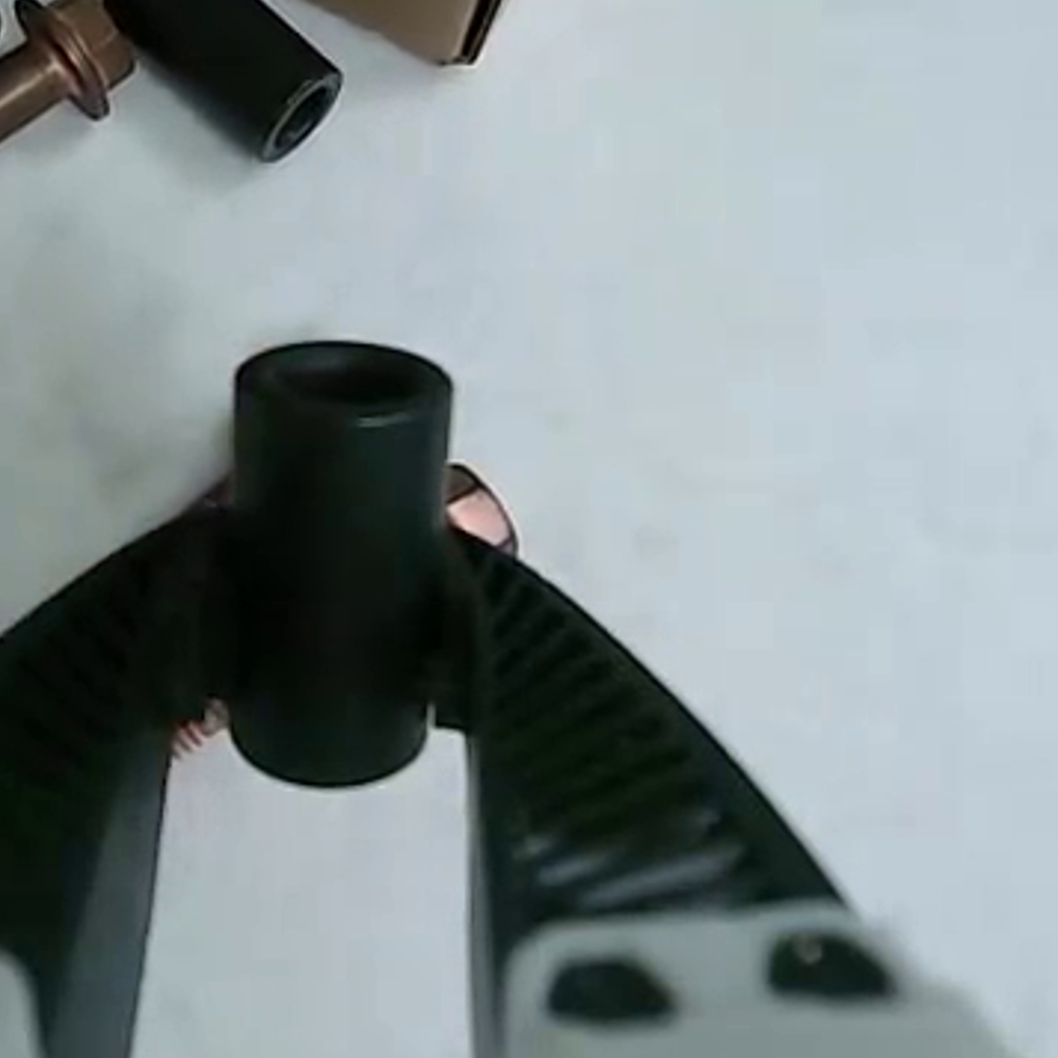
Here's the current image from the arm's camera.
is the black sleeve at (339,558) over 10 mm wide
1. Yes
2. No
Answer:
1
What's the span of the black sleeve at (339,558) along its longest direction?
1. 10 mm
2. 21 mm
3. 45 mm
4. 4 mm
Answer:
3
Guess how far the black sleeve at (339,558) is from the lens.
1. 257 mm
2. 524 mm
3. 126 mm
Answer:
3
